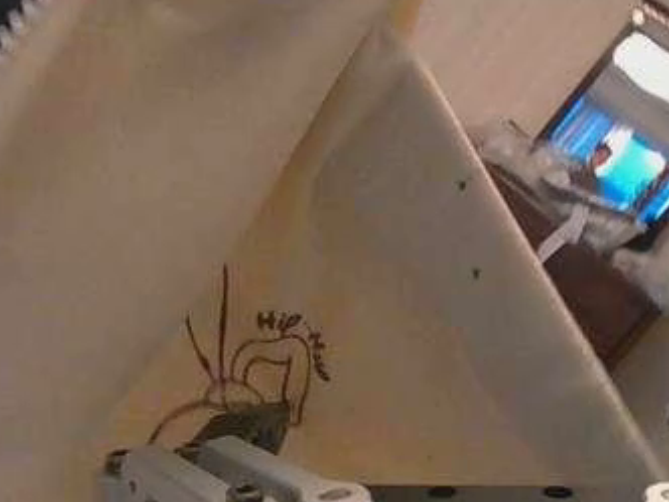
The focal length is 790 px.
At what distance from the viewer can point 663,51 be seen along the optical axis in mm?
3334

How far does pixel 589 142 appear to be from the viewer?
11.369 ft

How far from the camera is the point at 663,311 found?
9.407 feet

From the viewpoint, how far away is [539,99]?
3625mm

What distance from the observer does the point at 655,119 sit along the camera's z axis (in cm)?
333.9
